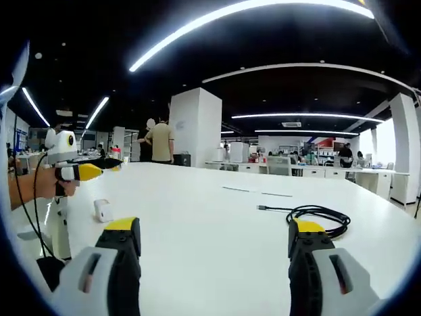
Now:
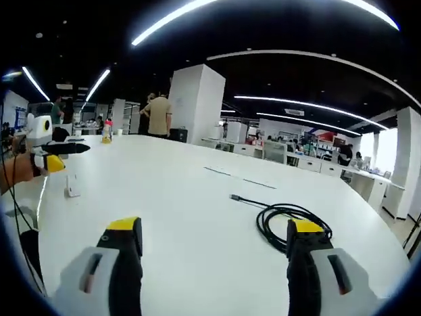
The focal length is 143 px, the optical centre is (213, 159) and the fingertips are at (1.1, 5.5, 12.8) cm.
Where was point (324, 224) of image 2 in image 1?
[345, 217]
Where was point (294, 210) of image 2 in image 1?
[315, 210]
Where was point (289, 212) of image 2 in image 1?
[311, 211]
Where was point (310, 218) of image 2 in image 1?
[332, 214]
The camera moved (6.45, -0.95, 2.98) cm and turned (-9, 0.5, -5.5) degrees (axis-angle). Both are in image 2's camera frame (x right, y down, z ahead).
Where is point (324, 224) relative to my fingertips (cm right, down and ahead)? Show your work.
Same point in image 1: (345, 217)
Lens distortion: too large to triangulate
Depth ≈ 20.7 cm
Right of the camera ≈ 22.9 cm
Down from the camera ≈ 13.6 cm
Offset = (right, down, depth) - fingertips = (22.9, 13.6, 20.7) - (1.1, 5.5, 12.8) = (21.8, 8.1, 7.9) cm
Is that point where the fingertips would close? no
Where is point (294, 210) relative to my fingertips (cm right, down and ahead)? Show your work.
Same point in image 1: (315, 210)
Lens distortion: too large to triangulate
Depth ≈ 27.5 cm
Right of the camera ≈ 18.5 cm
Down from the camera ≈ 11.8 cm
Offset = (right, down, depth) - fingertips = (18.5, 11.8, 27.5) - (1.1, 5.5, 12.8) = (17.4, 6.3, 14.7) cm
Is that point where the fingertips would close? no
